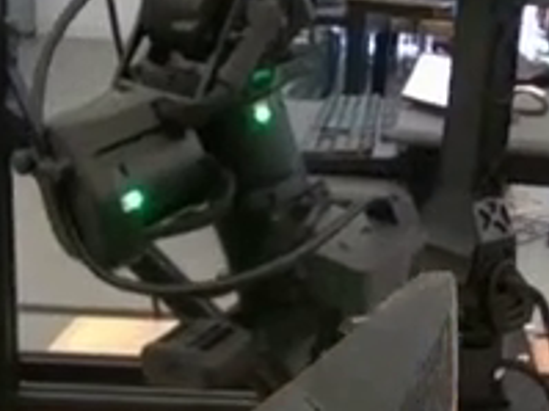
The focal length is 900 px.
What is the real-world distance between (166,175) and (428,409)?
1.256 feet

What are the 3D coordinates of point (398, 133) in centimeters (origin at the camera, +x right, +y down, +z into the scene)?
(16.2, -9.3, 115.7)

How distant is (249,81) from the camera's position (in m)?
0.463

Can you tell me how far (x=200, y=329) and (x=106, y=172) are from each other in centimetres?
10.2

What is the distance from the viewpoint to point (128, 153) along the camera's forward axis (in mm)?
451

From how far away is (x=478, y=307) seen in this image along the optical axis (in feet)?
2.186

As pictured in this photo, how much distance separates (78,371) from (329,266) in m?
0.354

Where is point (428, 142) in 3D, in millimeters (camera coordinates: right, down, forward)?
(196, -80, 1121)

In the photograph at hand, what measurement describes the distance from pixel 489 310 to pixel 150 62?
332 millimetres

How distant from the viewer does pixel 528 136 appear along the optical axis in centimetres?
109.9

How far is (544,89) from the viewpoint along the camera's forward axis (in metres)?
1.453

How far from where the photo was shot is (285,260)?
18.96 inches

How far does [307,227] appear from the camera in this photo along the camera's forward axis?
1.616ft

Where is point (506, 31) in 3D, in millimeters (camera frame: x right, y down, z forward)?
(162, -123, 609)

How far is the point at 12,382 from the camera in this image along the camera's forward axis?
2.433ft

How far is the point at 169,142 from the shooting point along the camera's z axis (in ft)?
1.524
